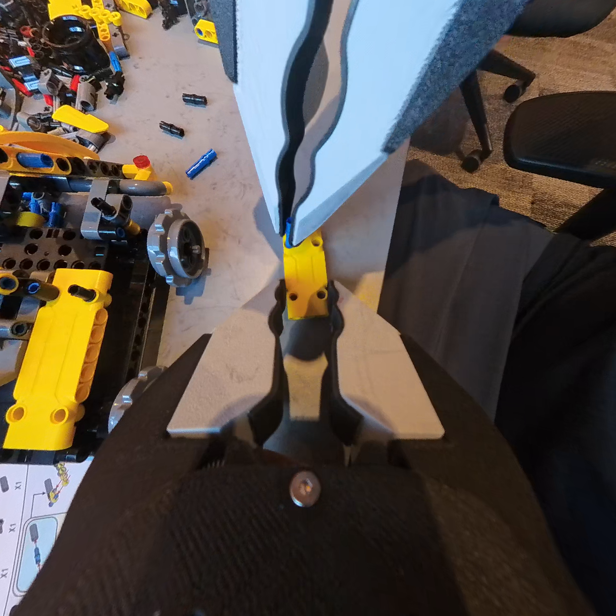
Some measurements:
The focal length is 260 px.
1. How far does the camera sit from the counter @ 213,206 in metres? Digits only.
0.167
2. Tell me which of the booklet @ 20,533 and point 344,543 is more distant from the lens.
booklet @ 20,533
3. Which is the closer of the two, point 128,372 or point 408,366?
point 408,366
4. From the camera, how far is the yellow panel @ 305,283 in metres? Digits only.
0.147
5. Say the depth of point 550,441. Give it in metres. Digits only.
0.164
